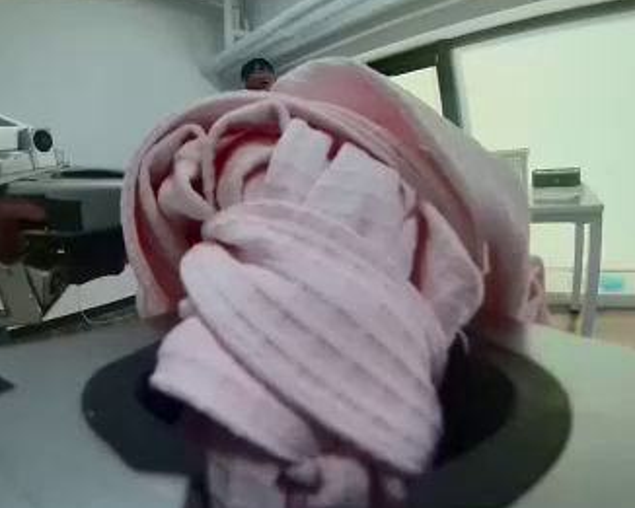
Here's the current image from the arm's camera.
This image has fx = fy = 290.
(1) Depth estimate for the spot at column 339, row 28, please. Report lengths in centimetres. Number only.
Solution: 176.9
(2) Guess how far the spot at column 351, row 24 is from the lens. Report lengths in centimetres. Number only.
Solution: 170.2
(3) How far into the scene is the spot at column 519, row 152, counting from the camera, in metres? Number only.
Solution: 1.040
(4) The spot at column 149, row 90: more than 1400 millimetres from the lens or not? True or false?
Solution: True.
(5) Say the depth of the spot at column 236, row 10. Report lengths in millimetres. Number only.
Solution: 2045
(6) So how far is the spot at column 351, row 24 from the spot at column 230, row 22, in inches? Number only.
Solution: 42.0
